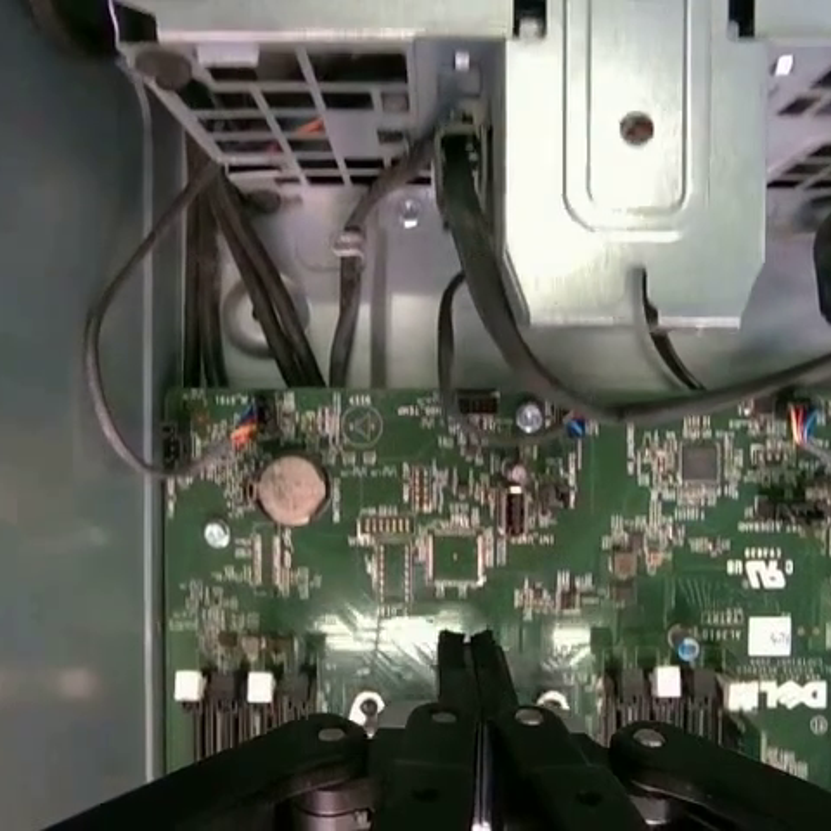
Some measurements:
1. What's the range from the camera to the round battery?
20.3 centimetres
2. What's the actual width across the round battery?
2.1 centimetres
